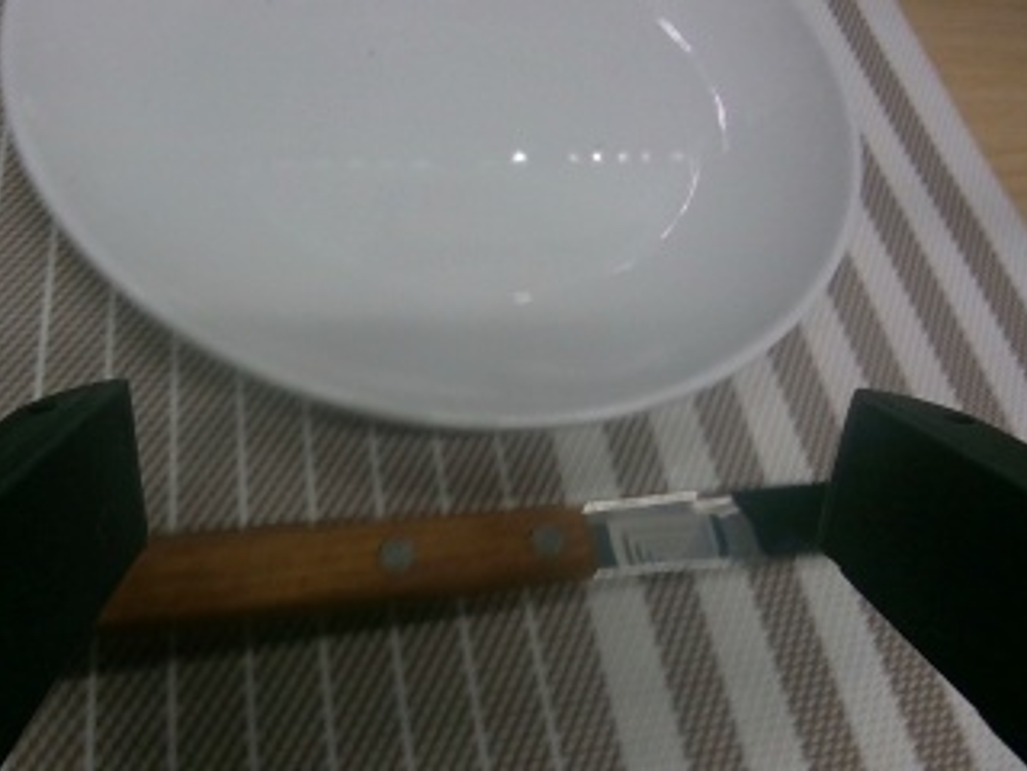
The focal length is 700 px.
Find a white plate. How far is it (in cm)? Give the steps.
Location: (479, 210)
Endpoints: (52, 213), (848, 213)
Size in pixels = 848 - 52 = 796 px
True size ≈ 16.8 cm
Distance from the camera = focal length * true size / size in pixels = 700 * 16.8 / 796 = 14.8 cm
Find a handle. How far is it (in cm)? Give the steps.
Location: (267, 570)
Endpoints: (342, 526), (349, 609)
Size in pixels = sqrt((349 - 342)^2 + (609 - 526)^2) = 83 px
True size ≈ 1.4 cm
Distance from the camera = focal length * true size / size in pixels = 700 * 1.4 / 83 = 11.8 cm
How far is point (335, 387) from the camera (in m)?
0.123
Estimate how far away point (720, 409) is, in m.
0.153
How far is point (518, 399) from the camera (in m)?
0.129
